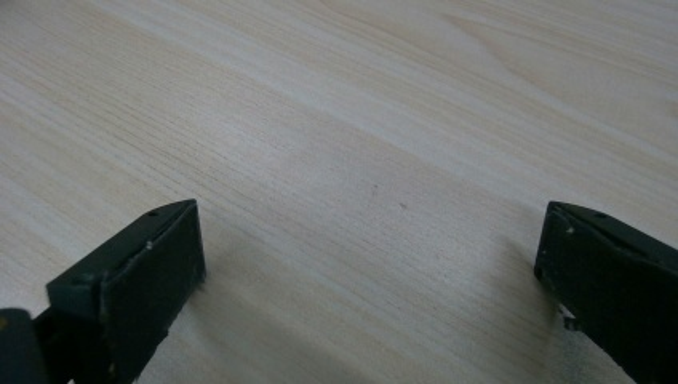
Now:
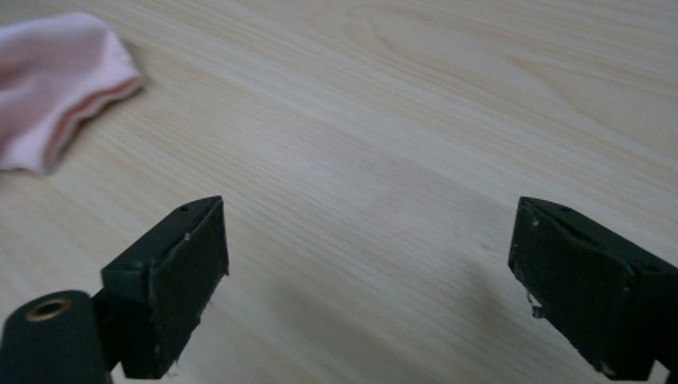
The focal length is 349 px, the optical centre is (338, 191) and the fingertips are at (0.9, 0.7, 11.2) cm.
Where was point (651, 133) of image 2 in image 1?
[576, 93]
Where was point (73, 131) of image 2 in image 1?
out of view
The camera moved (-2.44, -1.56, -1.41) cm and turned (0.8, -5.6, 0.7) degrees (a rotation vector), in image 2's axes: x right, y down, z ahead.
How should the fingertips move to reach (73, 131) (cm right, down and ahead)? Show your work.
Same point in image 1: out of view, so can't triangulate
Estimated depth ~ 16.3 cm
Right of the camera ~ -12.5 cm
Down from the camera ~ -2.9 cm
Offset = (right, down, depth) - fingertips = (-12.5, -2.9, 16.3) - (0.9, 0.7, 11.2) = (-13.4, -3.6, 5.1) cm
Is that point where the fingertips would close? no
